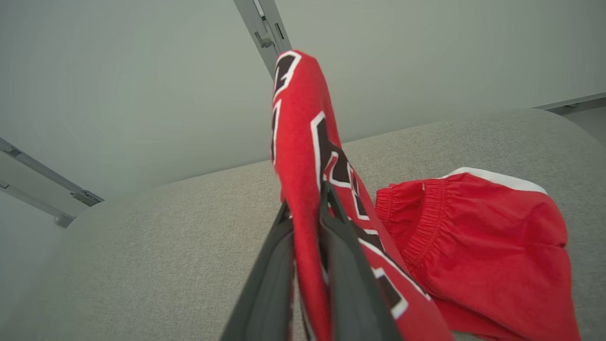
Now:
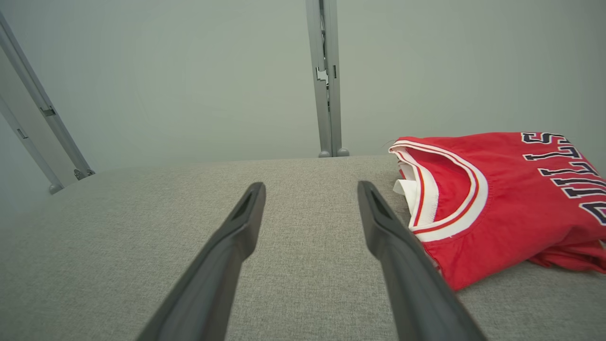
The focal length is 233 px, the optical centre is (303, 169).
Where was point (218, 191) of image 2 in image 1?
[177, 246]
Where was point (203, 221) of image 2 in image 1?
[165, 296]
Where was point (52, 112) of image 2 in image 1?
[17, 152]
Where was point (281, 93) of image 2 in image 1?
[226, 73]
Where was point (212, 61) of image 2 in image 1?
[133, 59]
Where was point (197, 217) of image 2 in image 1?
[160, 289]
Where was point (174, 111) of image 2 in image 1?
[124, 121]
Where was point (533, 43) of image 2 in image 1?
out of view
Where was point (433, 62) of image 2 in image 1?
out of view
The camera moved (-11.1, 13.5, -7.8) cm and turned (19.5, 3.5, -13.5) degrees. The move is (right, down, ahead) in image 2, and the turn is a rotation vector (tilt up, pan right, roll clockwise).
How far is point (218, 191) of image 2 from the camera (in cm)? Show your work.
Match in image 1: (177, 246)
Lens distortion: small
Without the rotation = (177, 246) rotated by (-19.5, -3.5, 13.5) degrees = (105, 310)
Disparity in y = 310 - 191 = 119 px
Pixels from centre = 310 - 169 = 141 px
Depth = (focal length * move down - pixels from centre * move ahead) / disparity = (233 * 13.5 - 141 * (-7.8)) / 119 = (3145.5 - (-1099.8)) / 119 = 4245.3 / 119 = 35.7 cm
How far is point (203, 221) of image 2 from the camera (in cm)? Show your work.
Match in image 1: (165, 296)
Lens distortion: small
Without the rotation = (165, 296) rotated by (-19.5, -3.5, 13.5) degrees = (55, 382)
Disparity in y = 382 - 221 = 161 px
Pixels from centre = 382 - 169 = 213 px
Depth = (focal length * move down - pixels from centre * move ahead) / disparity = (233 * 13.5 - 213 * (-7.8)) / 161 = (3145.5 - (-1661.4)) / 161 = 4806.9 / 161 = 29.9 cm
